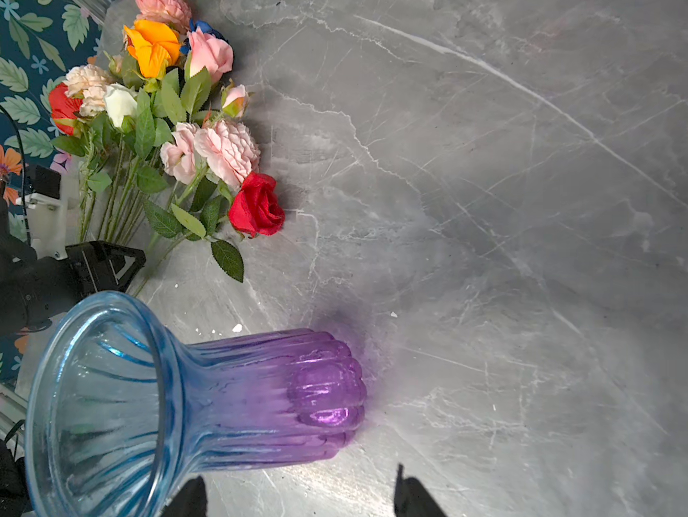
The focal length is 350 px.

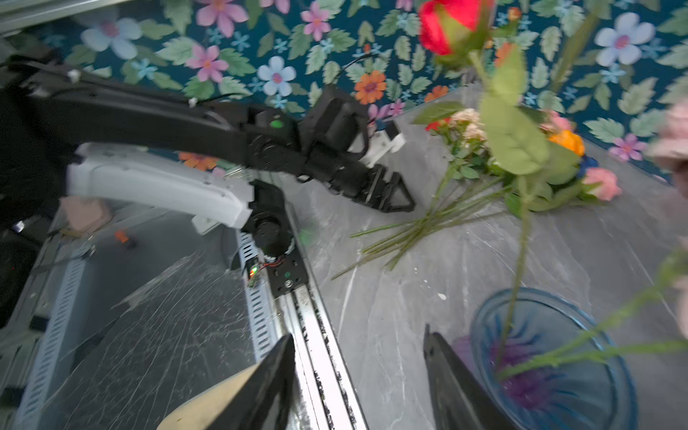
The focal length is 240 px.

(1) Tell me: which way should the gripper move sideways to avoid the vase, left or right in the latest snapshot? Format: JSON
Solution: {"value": "left"}
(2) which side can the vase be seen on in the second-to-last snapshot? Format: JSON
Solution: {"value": "left"}
